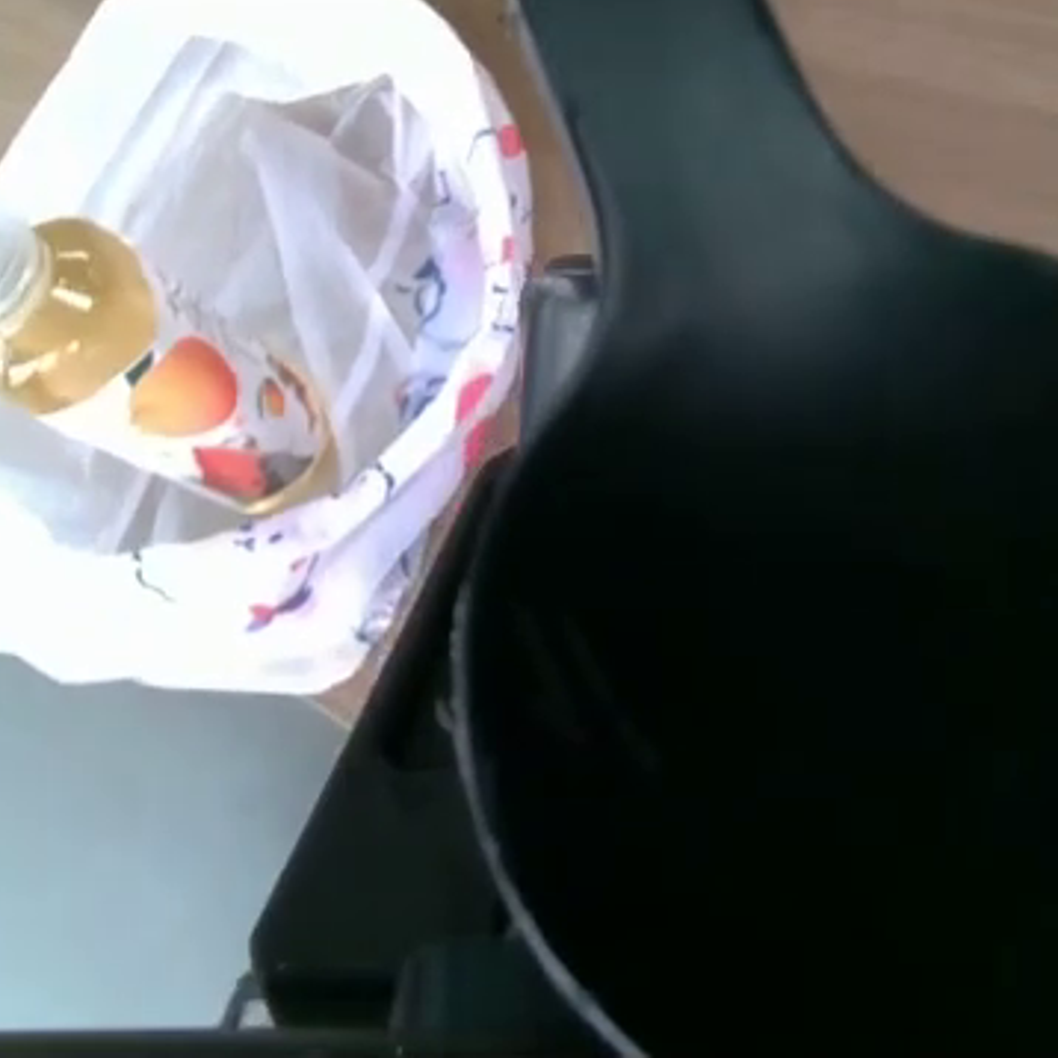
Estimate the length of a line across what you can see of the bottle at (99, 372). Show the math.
True span: about 6.2 cm
Endpoints: (60, 426), (167, 281)
Span in the image = sqrt((167 - 60)^2 + (426 - 281)^2) = 180 px
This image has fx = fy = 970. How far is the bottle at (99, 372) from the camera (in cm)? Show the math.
Distance = focal length * true span / span in the image = 970 * 6.2 / 180 = 33.4 cm
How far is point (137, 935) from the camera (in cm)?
116.6
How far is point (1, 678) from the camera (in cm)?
131.9
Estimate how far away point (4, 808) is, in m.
1.25
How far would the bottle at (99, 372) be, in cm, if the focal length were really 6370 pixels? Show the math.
Distance = focal length * true span / span in the image = 6370 * 6.2 / 180 = 219.4 cm
